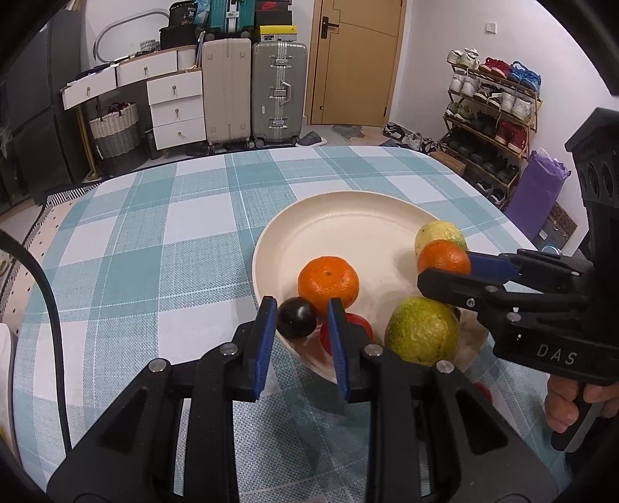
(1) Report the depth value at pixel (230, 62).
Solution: roughly 48.2 inches
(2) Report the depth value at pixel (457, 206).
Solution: roughly 12.5 inches
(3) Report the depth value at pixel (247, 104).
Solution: roughly 59.7 inches
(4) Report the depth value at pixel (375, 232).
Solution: roughly 9.8 inches
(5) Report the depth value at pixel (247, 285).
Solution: roughly 8.0 inches
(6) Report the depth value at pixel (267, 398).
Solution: roughly 5.3 inches
